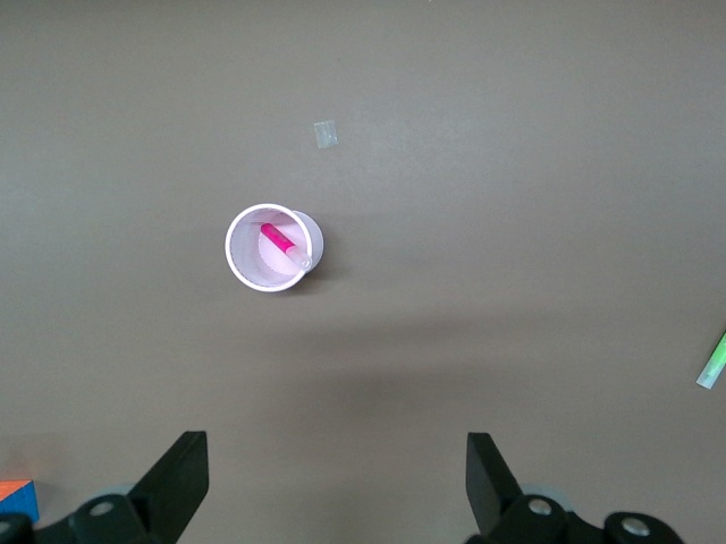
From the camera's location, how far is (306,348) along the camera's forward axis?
0.560 meters

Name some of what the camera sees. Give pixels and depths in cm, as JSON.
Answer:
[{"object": "marker", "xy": [283, 241], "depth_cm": 48.4}]

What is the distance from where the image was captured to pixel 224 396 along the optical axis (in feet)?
1.893

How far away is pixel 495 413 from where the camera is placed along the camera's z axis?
55.0cm

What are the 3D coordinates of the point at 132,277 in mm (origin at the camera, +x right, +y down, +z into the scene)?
(-304, 0, 566)

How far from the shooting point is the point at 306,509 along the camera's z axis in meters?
0.588

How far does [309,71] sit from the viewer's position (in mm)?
516

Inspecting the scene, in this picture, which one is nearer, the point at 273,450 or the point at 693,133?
the point at 693,133

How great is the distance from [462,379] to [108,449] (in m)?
0.491

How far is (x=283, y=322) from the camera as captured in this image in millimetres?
558

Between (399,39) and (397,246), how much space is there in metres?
0.239

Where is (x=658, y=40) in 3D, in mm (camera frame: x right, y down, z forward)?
(322, -261, 480)

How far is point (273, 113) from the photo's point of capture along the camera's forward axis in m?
0.525

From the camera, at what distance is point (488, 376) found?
544mm

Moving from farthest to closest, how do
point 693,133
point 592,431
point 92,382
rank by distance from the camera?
point 92,382 → point 592,431 → point 693,133

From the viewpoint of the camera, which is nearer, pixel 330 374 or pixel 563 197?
pixel 563 197

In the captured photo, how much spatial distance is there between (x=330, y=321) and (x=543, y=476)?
335mm

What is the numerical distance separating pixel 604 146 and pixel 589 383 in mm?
282
